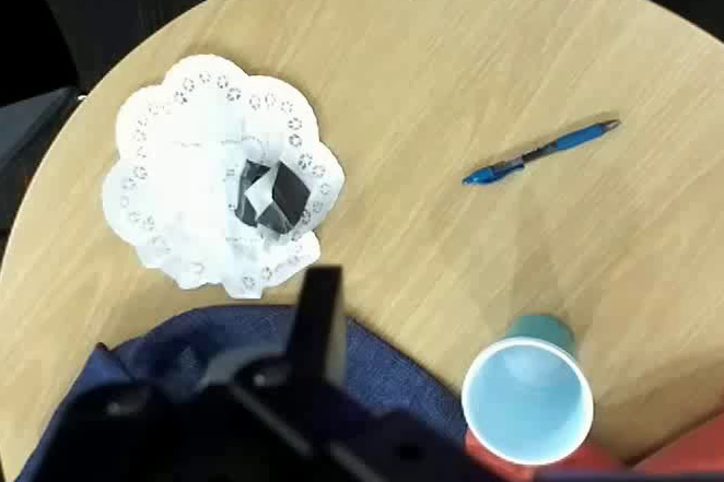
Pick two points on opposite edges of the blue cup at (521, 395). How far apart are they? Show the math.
Physical size ≈ 10.6 cm
Endpoints: (465, 415), (582, 374)
Apparent size = √((582 − 465)² + (415 − 374)²) = 124 px
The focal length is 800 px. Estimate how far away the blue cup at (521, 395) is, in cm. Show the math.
Depth = focal length × physical size / apparent size = 800 × 10.6 / 124 = 68.4 cm
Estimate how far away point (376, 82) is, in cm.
71.4
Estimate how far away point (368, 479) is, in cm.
8.7
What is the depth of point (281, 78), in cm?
73.0
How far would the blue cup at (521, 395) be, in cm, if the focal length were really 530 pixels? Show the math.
Depth = focal length × physical size / apparent size = 530 × 10.6 / 124 = 45.3 cm
